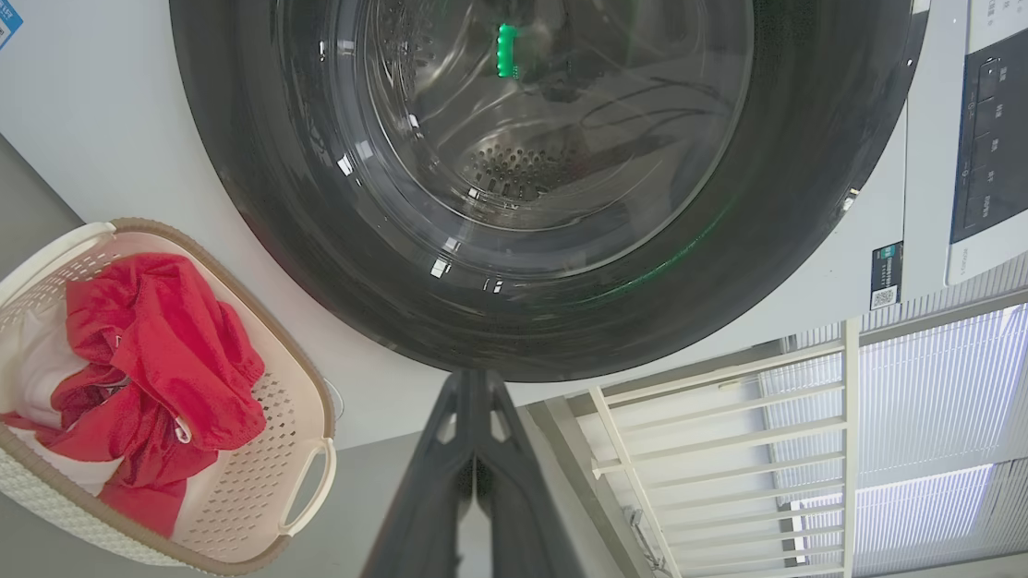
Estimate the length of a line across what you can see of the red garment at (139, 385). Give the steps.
Real span: about 15.9 cm
Edges: (75, 458), (215, 300)
Span in the image = sqrt((215 - 75)^2 + (458 - 300)^2) = 211 px
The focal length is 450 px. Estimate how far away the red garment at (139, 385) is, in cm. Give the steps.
Depth = focal length * real span / span in the image = 450 * 15.9 / 211 = 33.9 cm
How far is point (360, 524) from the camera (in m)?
0.68
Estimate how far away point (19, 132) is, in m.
0.38
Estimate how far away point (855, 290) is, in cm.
37.4
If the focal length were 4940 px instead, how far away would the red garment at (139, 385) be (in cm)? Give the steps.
Depth = focal length * real span / span in the image = 4940 * 15.9 / 211 = 372.3 cm
